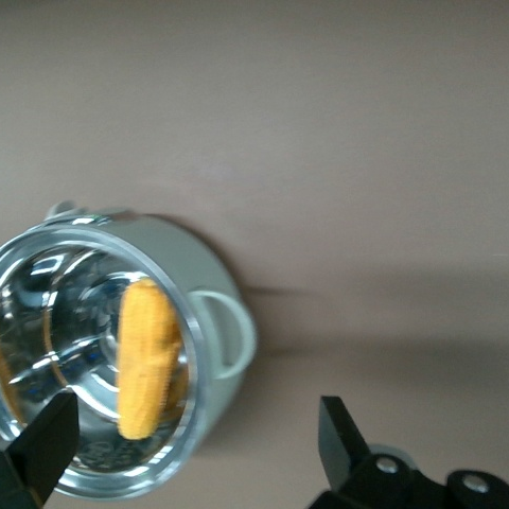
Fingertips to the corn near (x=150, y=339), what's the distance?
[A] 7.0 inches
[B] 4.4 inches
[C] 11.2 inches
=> [A] 7.0 inches
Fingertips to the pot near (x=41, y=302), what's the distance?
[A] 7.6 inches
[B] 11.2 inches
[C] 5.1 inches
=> [B] 11.2 inches
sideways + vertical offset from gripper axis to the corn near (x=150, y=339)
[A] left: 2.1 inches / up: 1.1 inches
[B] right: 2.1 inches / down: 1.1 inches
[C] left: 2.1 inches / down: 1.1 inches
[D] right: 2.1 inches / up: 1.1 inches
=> [C] left: 2.1 inches / down: 1.1 inches
